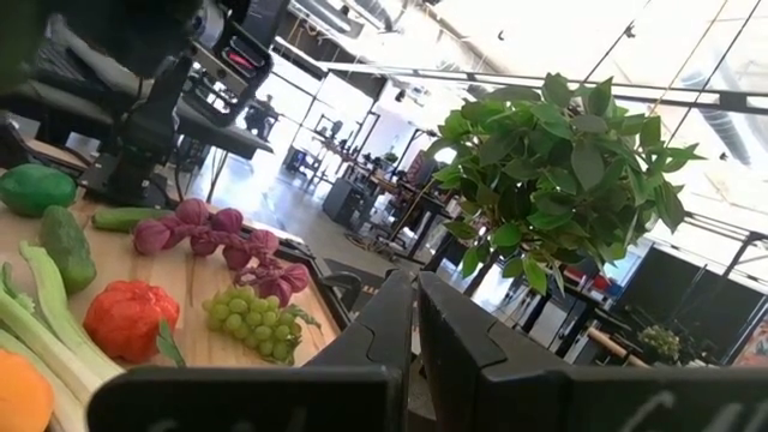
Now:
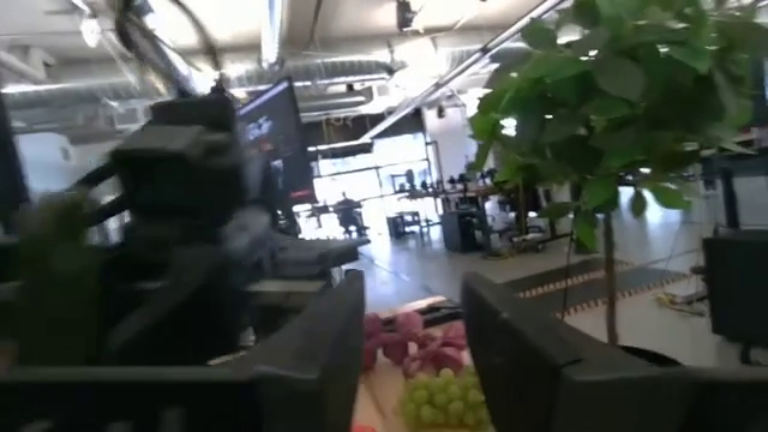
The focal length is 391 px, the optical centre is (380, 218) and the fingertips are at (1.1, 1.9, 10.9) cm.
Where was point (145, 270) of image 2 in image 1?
out of view
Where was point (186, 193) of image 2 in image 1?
out of view
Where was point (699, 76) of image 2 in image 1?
[629, 206]
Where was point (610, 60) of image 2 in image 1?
[589, 148]
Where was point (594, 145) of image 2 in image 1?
[532, 201]
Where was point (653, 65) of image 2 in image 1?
[611, 175]
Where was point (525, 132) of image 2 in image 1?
[488, 154]
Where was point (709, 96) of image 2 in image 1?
[620, 225]
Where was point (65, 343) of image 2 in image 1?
out of view
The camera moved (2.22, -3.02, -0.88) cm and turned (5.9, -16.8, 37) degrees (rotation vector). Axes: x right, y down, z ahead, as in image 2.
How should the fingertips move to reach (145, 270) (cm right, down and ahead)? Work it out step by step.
In image 1: out of view, so can't triangulate
Estimated depth ~ 20.4 cm
Right of the camera = (x - centre x) * depth / focal length = (145 - 380) * 20.4 / 391 = -12.3 cm
Down from the camera = (y - centre y) * depth / focal length = (270 - 218) * 20.4 / 391 = 2.7 cm
From the fingertips = (right, down, depth) - fingertips = (-12.3, 2.7, 20.4) - (1.1, 1.9, 10.9) = (-13.4, 0.8, 9.5) cm
Would the fingertips close on that exact spot? no
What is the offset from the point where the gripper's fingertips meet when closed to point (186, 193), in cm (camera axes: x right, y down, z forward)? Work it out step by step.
In image 1: out of view, so can't triangulate
Estimated depth ~ 21.5 cm
Right of the camera = (x - centre x) * depth / focal length = (186 - 380) * 21.5 / 391 = -10.7 cm
Down from the camera = (y - centre y) * depth / focal length = (193 - 218) * 21.5 / 391 = -1.4 cm
From the fingertips = (right, down, depth) - fingertips = (-10.7, -1.4, 21.5) - (1.1, 1.9, 10.9) = (-11.8, -3.3, 10.6) cm
Would the fingertips close on that exact spot? no
